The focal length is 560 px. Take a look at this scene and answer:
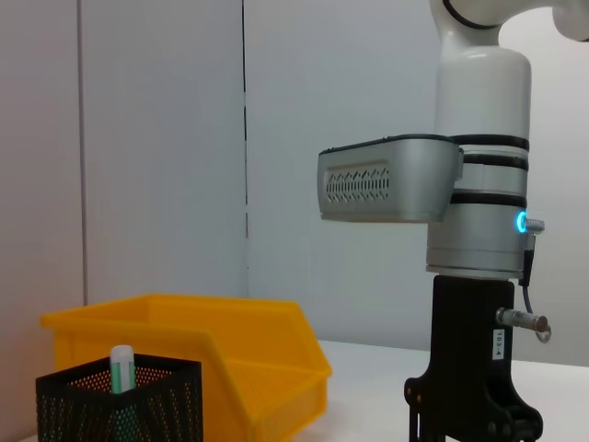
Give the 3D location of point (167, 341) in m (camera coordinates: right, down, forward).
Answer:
(-0.089, 0.088, 0.419)

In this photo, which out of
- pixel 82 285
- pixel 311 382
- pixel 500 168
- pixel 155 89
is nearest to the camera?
pixel 500 168

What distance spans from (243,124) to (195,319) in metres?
0.470

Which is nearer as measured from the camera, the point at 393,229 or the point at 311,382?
the point at 311,382

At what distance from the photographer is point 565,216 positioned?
799mm

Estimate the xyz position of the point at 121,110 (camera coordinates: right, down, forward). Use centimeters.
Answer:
(-19.5, -13.3, 65.9)

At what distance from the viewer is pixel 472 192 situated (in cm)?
32.5

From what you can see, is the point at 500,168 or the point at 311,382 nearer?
the point at 500,168

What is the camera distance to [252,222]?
96.3cm

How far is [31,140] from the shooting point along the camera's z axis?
0.538 meters

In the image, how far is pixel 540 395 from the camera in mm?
622

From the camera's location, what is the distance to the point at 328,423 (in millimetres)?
545

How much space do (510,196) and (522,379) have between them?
17.18 inches

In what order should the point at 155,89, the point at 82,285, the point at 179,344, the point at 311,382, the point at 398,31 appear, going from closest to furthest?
the point at 179,344 < the point at 311,382 < the point at 82,285 < the point at 155,89 < the point at 398,31

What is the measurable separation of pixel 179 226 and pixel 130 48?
0.776ft

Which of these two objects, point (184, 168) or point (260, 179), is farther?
point (260, 179)

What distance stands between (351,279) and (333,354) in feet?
0.447

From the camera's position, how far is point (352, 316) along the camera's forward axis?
89.4cm

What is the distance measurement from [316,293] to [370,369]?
21.2 cm

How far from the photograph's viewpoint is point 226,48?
90.7 cm

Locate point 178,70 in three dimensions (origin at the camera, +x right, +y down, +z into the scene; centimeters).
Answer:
(-15.1, -21.0, 77.4)

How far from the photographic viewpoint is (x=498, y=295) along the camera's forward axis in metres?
0.327

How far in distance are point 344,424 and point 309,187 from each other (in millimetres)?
453
